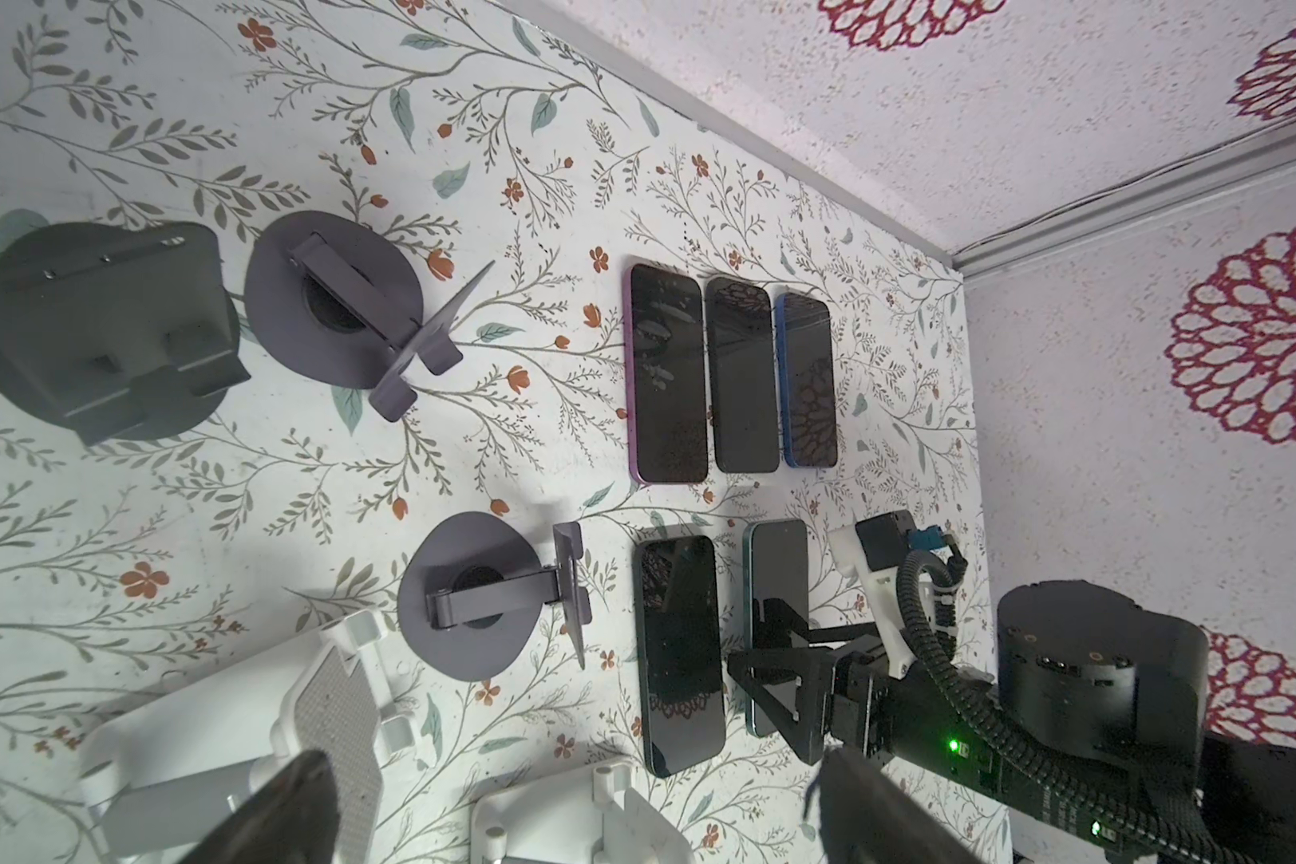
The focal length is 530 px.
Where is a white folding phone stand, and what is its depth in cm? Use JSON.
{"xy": [558, 826], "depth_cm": 30.5}
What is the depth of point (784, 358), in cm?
46.9
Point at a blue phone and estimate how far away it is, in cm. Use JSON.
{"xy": [808, 390], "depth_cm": 48.2}
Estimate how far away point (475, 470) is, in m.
0.31
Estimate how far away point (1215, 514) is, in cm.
56.8
